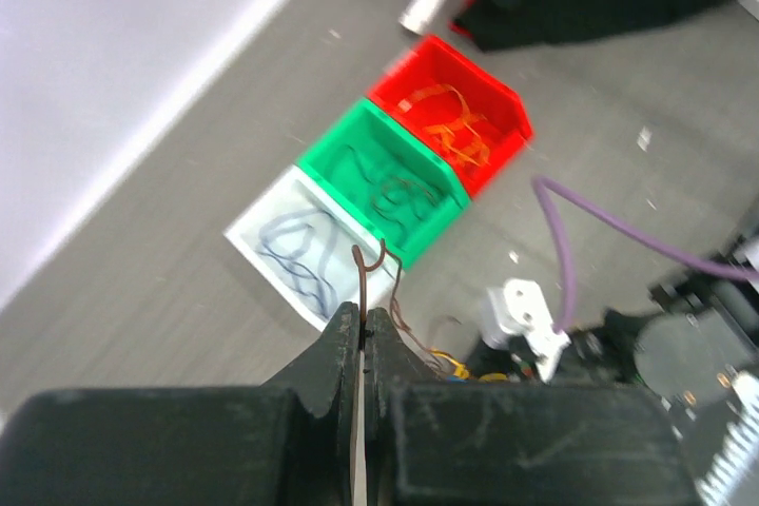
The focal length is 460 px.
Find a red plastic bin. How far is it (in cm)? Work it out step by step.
Position in the image: (417, 92)
Opposite edges: (402, 57), (508, 159)
Size in the image = √((508 − 402)² + (159 − 57)²) = 147 px
Physical size ≈ 18.4 cm
Depth = focal length × physical size / size in the image = 460 × 18.4 / 147 = 57.6 cm
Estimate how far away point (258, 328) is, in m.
0.60
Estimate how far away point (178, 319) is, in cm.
61.1
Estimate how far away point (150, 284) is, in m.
0.63
